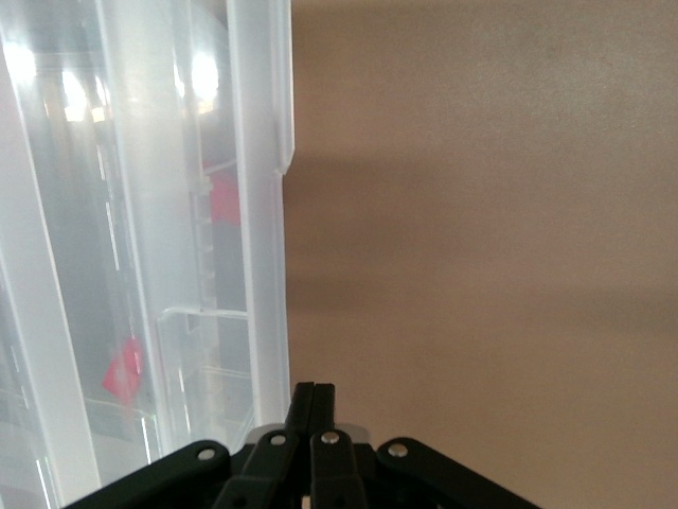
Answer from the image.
In this image, the depth of the spot at (592, 21) is roughly 0.243 meters.
In this photo, of the spot at (242, 475) and the spot at (400, 296), the one closer to the camera is the spot at (242, 475).
From where the picture was taken, the spot at (293, 66) is about 0.282 meters away.
